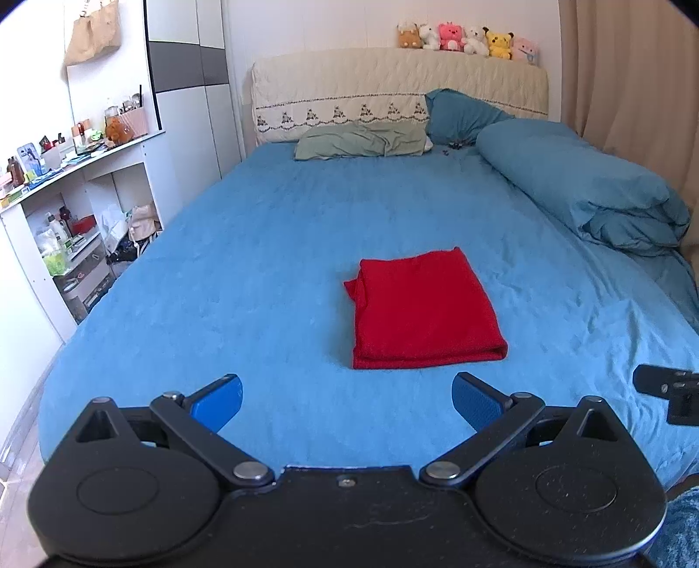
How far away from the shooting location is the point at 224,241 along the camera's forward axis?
768 mm

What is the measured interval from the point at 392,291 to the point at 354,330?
0.096 m

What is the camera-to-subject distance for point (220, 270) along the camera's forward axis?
664 mm

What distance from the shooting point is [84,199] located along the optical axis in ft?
3.210

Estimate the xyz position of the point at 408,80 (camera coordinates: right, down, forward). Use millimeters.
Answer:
(337, -1247, 1471)

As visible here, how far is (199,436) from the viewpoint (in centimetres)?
7.2

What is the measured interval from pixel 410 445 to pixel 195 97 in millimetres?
1706

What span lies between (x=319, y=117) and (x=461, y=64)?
894 mm

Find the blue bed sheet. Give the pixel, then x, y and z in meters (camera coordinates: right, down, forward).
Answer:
(261,244), at (-0.204, -0.142, 0.740)

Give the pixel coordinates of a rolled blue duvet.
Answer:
(581, 187)

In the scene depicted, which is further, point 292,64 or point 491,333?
point 292,64

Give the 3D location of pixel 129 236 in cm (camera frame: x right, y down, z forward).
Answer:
(-90.6, -28.1, 110.0)

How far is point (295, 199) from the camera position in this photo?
96.5 centimetres

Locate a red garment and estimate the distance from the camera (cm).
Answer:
[423, 308], 51.3 cm

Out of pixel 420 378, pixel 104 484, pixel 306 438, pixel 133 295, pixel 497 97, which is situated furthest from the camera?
pixel 497 97

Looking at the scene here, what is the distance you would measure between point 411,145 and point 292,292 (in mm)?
1117

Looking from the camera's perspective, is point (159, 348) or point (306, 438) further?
point (159, 348)

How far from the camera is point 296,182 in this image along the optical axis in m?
1.108

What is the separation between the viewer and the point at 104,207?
3.534 ft

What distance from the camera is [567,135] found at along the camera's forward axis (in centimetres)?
100.1
